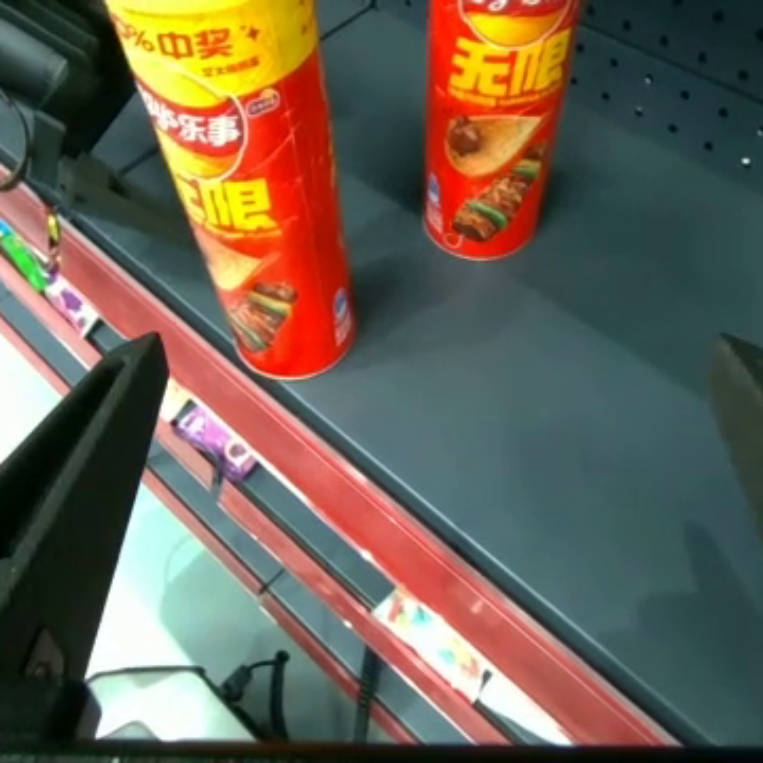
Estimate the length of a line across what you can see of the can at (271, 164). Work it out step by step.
Actual size ≈ 5.8 cm
Edge pixels: (180, 198), (331, 142)
Apparent size = √((331 − 180)² + (198 − 142)²) = 161 px
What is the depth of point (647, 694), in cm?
28.1
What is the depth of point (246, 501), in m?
0.781
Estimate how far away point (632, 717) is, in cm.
28.0
